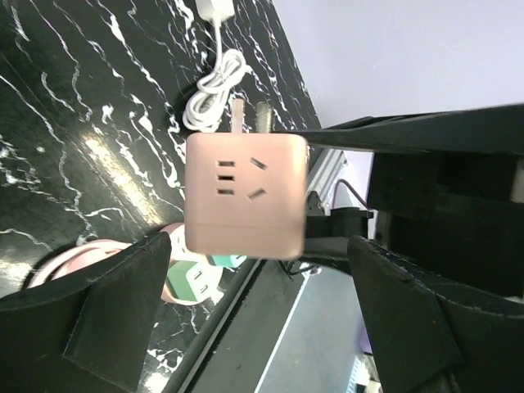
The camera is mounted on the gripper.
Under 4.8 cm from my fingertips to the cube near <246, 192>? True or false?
true
